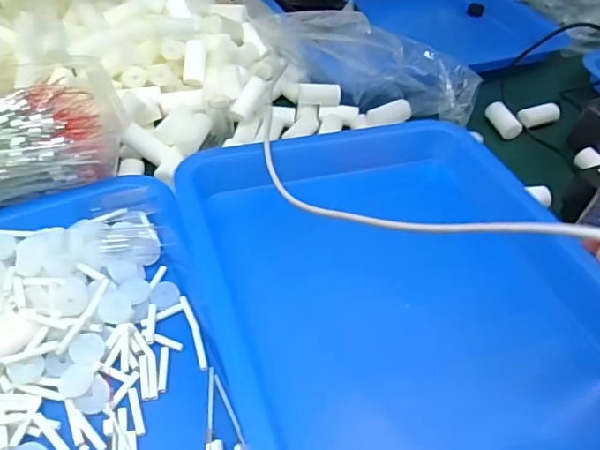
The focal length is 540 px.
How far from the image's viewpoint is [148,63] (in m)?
0.513

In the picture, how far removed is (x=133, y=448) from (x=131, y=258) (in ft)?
0.448

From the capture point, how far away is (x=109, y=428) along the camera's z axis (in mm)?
316

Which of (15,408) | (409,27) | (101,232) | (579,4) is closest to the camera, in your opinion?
(15,408)

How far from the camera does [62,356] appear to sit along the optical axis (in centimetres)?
34.1

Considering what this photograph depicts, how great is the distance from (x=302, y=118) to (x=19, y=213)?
0.880ft

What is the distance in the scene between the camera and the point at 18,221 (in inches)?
15.85

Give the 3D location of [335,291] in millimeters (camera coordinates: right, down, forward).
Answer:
(25, 46, 369)

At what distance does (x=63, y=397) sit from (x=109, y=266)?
9.4cm

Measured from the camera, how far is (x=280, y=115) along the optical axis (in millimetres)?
533

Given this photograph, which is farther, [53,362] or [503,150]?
[503,150]

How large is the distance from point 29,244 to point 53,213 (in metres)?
0.040

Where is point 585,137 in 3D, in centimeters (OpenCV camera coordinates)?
(28.1, -8.6, 52.7)

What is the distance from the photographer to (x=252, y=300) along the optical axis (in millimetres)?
363

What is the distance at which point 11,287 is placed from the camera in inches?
13.93

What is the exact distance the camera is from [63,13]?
53.2 cm

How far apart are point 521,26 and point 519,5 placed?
2.8cm

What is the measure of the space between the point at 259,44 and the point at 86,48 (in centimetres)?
18.5

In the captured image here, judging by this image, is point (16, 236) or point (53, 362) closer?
point (53, 362)

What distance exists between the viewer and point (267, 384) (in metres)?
0.346

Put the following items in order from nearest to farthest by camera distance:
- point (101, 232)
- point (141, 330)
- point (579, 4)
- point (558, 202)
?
point (141, 330) → point (101, 232) → point (558, 202) → point (579, 4)

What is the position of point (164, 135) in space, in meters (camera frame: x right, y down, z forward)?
(-0.122, -0.081, 0.482)
